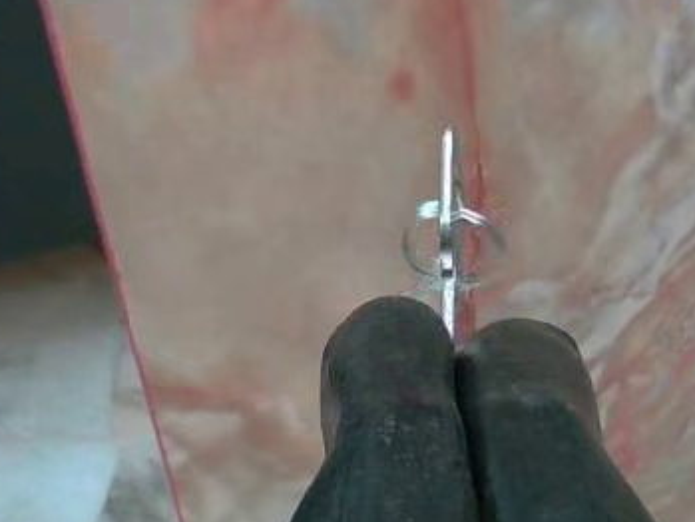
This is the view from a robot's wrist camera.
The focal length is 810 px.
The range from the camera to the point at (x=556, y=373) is 3.2 inches.
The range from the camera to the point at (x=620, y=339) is 17.3 inches.
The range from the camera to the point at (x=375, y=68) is 11.2 inches.
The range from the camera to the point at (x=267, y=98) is 10.8 inches.
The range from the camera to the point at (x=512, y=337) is 3.5 inches.
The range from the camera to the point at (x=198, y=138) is 10.7 inches.
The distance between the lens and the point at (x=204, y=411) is 13.4 inches.
